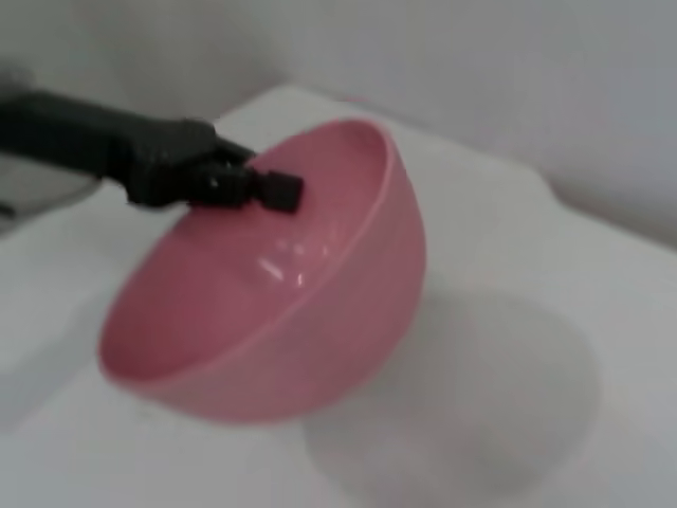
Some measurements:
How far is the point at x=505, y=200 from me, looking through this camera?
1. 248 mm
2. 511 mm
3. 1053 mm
2. 511 mm
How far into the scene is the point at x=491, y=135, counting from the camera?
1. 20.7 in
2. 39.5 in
1. 20.7 in
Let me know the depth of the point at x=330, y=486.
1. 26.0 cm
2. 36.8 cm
2. 36.8 cm
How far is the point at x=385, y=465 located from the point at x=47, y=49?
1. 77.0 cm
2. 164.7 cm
1. 77.0 cm
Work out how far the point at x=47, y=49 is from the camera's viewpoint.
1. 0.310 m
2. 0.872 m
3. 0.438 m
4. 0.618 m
2. 0.872 m
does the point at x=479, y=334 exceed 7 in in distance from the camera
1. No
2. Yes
2. Yes
